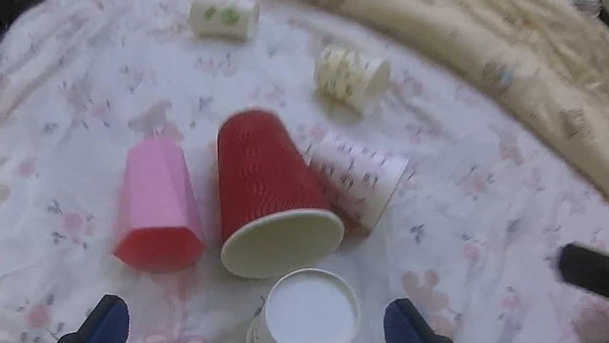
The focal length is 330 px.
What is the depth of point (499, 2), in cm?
42.2
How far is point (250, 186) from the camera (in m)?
0.21
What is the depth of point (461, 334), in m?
0.23
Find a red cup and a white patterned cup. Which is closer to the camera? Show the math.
Red cup: pixel (278, 221), depth ≈ 19.7 cm
White patterned cup: pixel (350, 76), depth ≈ 31.9 cm
Depths: 19.7 < 31.9
Closer: red cup
